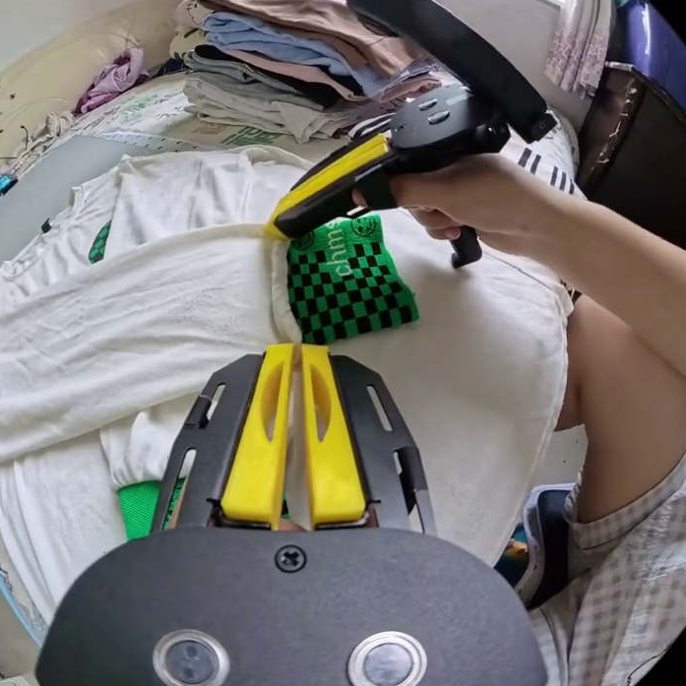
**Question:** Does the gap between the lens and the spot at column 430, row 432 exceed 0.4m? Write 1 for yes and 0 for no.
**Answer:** 0

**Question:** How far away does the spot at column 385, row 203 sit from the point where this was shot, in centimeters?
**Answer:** 15.9cm

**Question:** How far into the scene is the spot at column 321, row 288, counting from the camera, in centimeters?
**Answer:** 23.5cm

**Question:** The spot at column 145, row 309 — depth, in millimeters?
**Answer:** 227mm

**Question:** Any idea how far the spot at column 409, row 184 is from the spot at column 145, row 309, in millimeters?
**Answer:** 258mm

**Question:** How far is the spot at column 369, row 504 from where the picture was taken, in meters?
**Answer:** 0.064m

